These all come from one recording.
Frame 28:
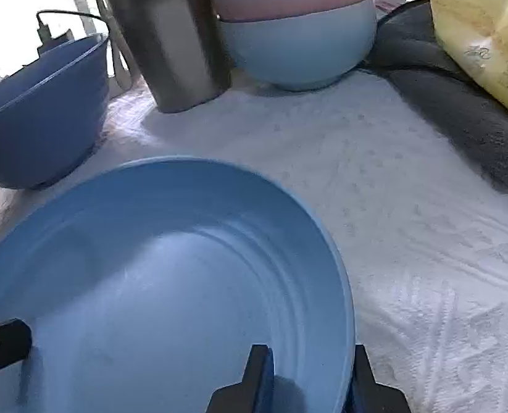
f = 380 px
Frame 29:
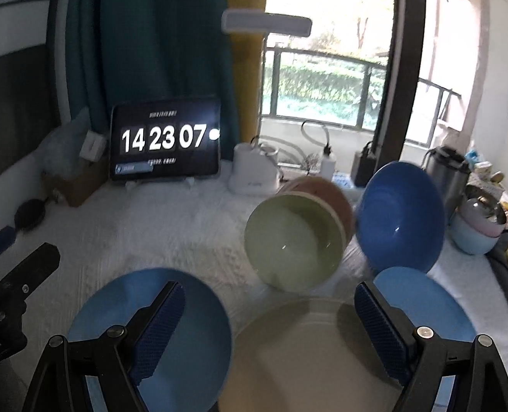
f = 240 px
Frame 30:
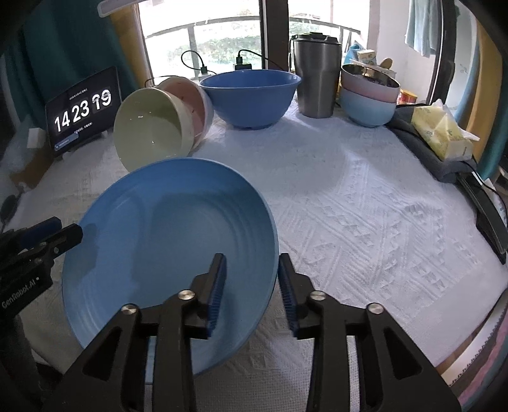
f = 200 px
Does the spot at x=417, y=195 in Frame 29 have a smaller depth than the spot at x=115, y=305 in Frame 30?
No.
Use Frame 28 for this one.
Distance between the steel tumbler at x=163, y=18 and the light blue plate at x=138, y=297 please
Approximately 8.0 in.
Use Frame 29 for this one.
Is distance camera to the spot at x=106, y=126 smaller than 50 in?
Yes.
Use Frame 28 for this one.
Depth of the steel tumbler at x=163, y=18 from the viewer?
Approximately 10.0 in.
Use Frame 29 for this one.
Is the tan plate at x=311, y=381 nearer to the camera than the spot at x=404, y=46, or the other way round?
The tan plate at x=311, y=381.
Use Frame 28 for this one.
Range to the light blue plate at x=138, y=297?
Approximately 6.5 in.
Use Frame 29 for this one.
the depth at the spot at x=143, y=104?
Approximately 17.4 in.
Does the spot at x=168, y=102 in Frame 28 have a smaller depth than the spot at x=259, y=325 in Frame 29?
No.
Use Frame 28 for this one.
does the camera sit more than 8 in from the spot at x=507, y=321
No.
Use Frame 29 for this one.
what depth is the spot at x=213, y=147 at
Approximately 18.9 in.
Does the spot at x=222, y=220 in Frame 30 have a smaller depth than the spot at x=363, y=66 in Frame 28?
Yes.
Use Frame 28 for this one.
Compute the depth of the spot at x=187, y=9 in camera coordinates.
Approximately 10.0 in.
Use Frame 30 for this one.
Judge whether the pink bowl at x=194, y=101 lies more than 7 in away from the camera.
Yes.
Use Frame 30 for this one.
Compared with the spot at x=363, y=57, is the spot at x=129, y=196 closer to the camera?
Yes.
